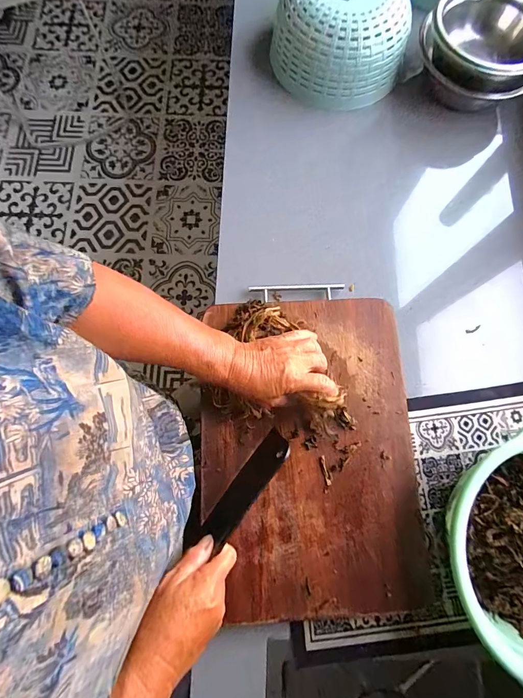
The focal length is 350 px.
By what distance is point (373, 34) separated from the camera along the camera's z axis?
1.721 ft

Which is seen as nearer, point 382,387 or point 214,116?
point 382,387

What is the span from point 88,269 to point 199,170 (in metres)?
1.432

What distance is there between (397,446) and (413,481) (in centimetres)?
4.7

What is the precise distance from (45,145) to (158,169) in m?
0.493

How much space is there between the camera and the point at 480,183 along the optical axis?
86.8 centimetres

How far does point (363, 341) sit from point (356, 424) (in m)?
0.116

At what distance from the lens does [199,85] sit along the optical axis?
164.6cm

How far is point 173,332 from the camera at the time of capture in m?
0.356

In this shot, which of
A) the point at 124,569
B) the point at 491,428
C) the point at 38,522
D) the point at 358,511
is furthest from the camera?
the point at 491,428

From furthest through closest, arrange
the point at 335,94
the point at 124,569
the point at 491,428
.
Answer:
the point at 335,94 > the point at 491,428 > the point at 124,569

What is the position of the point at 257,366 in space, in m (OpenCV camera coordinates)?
(-0.003, 0.018, 0.393)

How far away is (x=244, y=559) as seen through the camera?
0.435m

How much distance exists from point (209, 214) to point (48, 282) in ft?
4.276

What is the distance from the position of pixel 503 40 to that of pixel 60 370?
809 millimetres

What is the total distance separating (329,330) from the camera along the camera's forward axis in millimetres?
497

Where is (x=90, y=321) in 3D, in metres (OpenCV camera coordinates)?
(-0.149, -0.025, 0.315)

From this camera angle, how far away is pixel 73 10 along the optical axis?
1.659 m

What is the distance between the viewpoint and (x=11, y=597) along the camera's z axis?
6.94 inches

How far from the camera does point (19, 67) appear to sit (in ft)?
5.299

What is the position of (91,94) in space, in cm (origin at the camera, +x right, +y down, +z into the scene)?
(-78.5, -118.5, 163.2)

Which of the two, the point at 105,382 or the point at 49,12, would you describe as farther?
the point at 49,12

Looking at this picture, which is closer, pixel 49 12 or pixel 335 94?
pixel 335 94
